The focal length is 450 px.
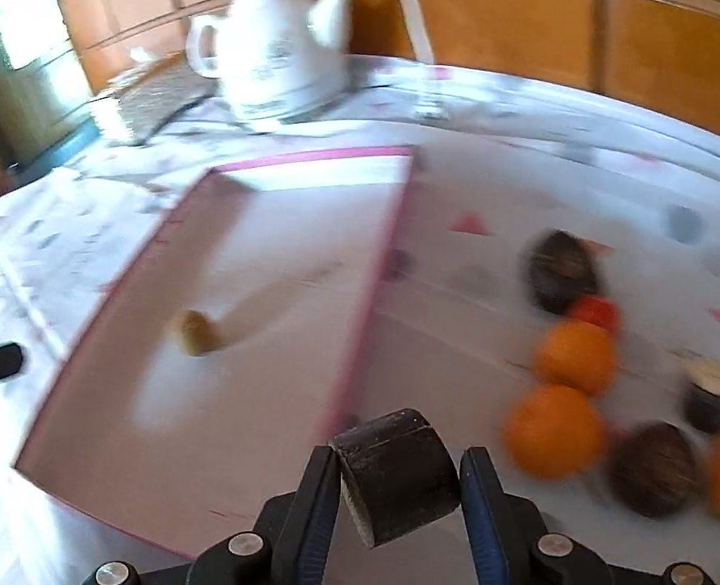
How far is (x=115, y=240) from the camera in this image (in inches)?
15.82

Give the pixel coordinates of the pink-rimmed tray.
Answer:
[387,259]

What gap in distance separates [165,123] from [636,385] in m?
0.712

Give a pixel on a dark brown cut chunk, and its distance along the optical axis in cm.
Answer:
(398, 476), 10.6 cm

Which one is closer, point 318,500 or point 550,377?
point 318,500

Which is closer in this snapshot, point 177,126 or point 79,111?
point 177,126

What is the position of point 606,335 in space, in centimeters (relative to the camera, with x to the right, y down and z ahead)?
(11.3, 1.8, 18.4)

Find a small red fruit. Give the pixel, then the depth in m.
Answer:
(596, 311), 0.208 m

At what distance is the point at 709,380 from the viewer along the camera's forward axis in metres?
0.163

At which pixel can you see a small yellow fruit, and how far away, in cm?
(198,331), 25.3 cm

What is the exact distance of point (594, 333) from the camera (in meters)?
0.185

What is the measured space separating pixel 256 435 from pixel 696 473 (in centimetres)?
20.7

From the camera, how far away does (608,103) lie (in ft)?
1.190

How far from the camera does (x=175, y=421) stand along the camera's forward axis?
227 millimetres

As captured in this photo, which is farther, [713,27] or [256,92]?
[256,92]

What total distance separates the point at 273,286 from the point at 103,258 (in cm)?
21.8

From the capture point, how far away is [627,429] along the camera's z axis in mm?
181

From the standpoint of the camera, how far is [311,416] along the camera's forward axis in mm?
213

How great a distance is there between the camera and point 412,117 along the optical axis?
0.406 meters

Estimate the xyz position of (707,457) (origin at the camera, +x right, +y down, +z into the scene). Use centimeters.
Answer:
(16.6, 7.6, 15.8)

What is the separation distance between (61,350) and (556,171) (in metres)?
0.406
